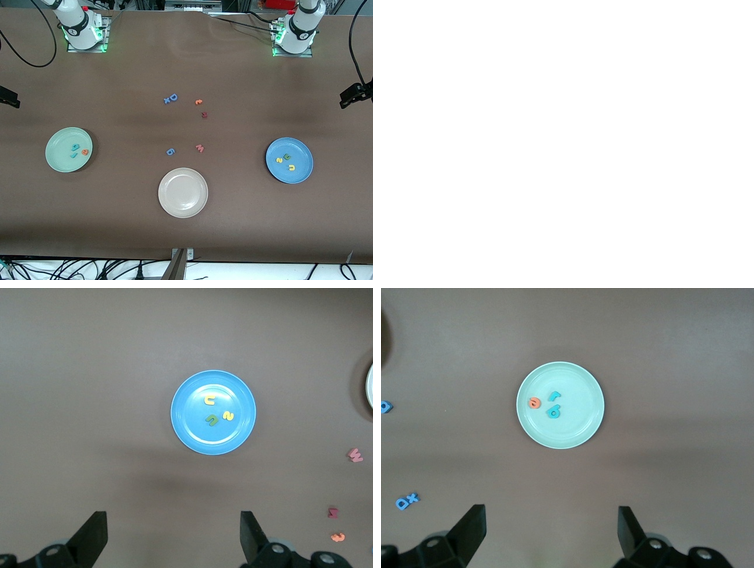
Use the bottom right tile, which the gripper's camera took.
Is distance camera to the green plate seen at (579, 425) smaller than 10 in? no
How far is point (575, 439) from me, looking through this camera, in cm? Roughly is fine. about 54 cm
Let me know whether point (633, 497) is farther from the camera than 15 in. yes
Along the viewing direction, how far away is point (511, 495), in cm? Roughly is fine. about 59 cm
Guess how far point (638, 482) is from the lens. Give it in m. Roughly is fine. about 0.57 m
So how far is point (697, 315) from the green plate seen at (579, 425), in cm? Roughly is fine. about 35 cm
